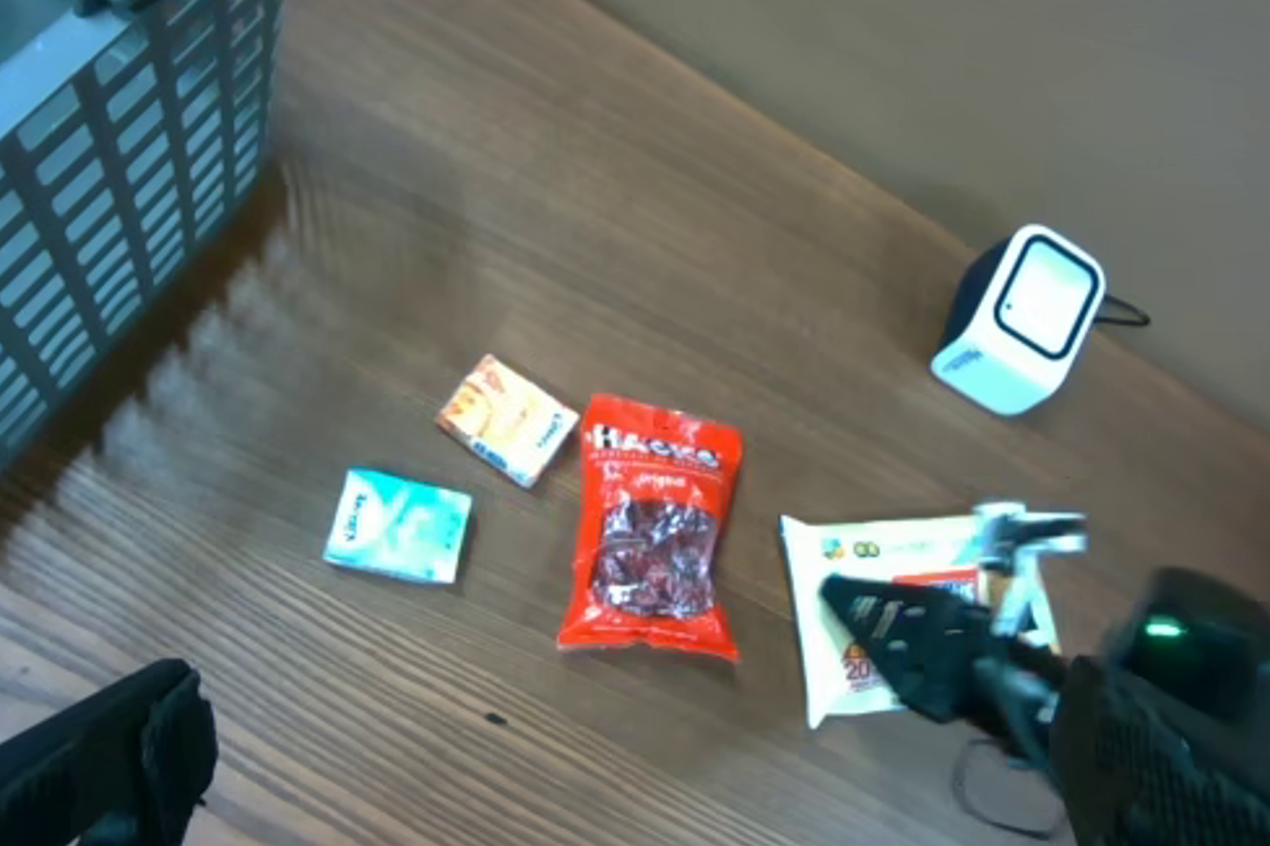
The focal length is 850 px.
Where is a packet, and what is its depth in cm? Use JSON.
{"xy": [659, 456], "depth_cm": 55.0}
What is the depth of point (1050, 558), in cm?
65.5
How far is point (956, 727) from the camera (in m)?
0.583
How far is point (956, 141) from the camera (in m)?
0.674
